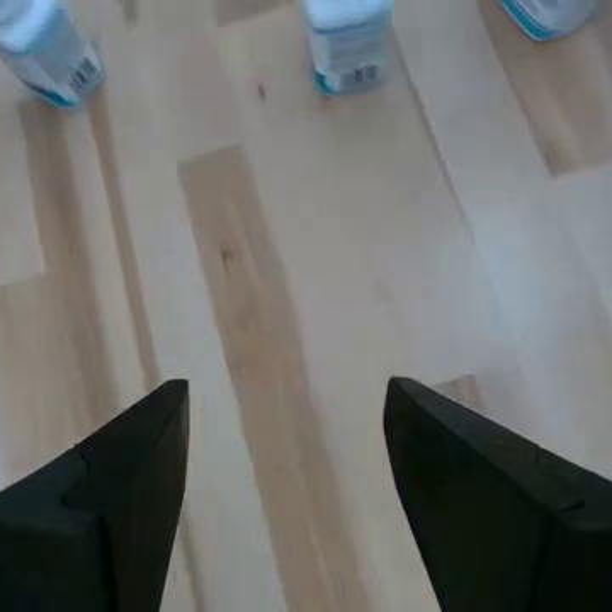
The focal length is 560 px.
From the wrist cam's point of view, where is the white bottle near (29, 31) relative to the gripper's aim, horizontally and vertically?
Left by 11.3 centimetres, up by 8.9 centimetres

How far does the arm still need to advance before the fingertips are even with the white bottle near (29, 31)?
Around 20.3 centimetres

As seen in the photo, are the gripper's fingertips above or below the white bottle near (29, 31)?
Below

